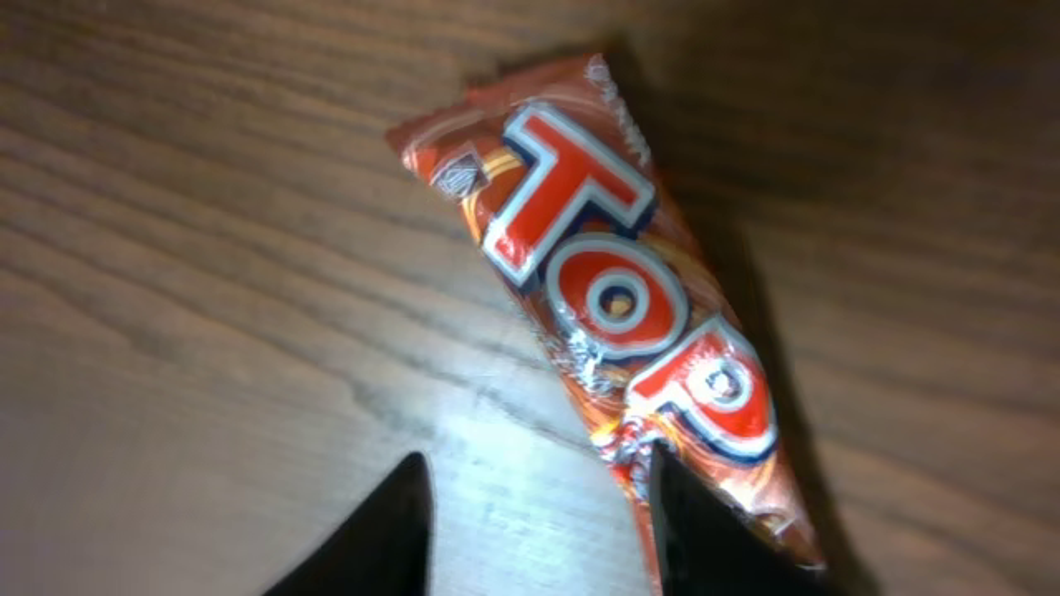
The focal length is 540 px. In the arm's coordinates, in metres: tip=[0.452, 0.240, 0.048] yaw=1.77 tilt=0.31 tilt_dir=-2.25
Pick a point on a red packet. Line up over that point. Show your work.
Red packet: at (532, 154)
Where the gripper would land: (566, 386)
Gap right in the picture ≈ -0.004 m
Gap up in the picture ≈ 0.059 m
Picture right, in the arm's axes = (cos(yaw), sin(yaw)) = (cos(1.77), sin(1.77)) = (-0.198, 0.980)
Picture up, in the arm's axes = (-sin(yaw), cos(yaw)) = (-0.980, -0.198)
Move = gap right × picture right + gap up × picture up = -0.004 × (-0.198, 0.980) + 0.059 × (-0.980, -0.198) = (-0.057, -0.016) m
Goal = tip + move = (0.452, 0.240) + (-0.057, -0.016) = (0.395, 0.224) m
Distance to move = √((-0.057)² + (-0.016)²) = 0.059 m
Lined up before the move (within 0.02 m)? 0.059 ≥ 0.02, so no
